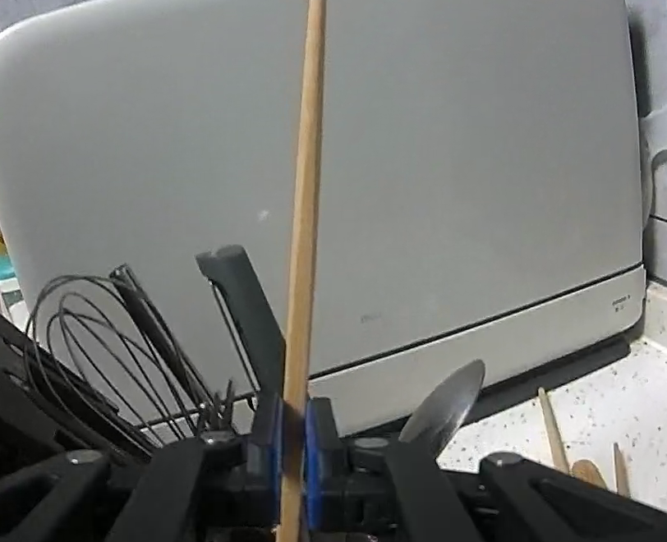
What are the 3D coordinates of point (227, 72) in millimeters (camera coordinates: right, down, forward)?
(-49, -93, 276)

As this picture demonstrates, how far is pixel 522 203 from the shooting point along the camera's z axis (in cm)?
34.9

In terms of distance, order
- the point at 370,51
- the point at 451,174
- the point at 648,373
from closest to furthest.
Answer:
the point at 370,51, the point at 451,174, the point at 648,373

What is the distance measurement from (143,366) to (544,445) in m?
0.234

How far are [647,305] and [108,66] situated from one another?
0.385 metres

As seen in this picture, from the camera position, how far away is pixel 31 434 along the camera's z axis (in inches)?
5.49

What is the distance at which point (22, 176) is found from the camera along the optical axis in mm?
260

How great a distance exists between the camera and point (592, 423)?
0.348m

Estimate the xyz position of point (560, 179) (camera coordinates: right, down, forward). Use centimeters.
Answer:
(13.8, -5.5, 35.3)

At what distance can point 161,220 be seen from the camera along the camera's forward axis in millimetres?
287

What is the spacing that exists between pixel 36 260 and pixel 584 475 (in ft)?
1.006

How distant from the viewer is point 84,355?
0.970ft

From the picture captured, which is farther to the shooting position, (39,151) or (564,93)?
(564,93)

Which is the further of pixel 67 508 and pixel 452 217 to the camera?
pixel 452 217

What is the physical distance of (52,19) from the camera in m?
0.247

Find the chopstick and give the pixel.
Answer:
(306,207)

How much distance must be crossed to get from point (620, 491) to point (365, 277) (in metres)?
0.183

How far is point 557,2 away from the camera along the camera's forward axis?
0.317 metres
